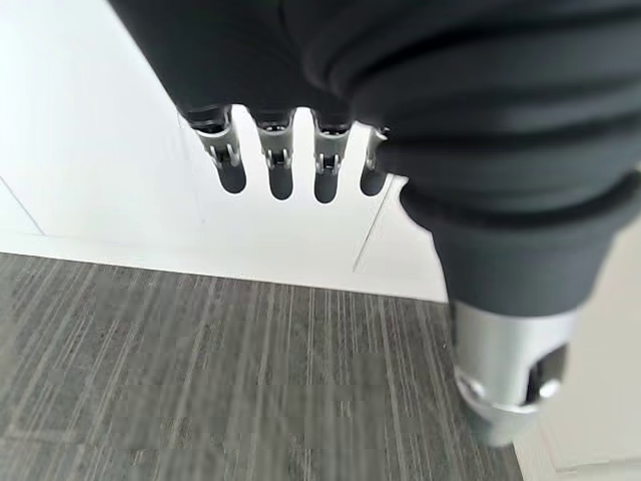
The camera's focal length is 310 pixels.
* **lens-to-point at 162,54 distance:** 3 in.
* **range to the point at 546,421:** 25 in.
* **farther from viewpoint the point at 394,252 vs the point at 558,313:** The point at 394,252.
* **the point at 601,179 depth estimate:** 2 in.
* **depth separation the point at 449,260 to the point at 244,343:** 27 in.
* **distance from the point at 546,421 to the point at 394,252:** 19 in.
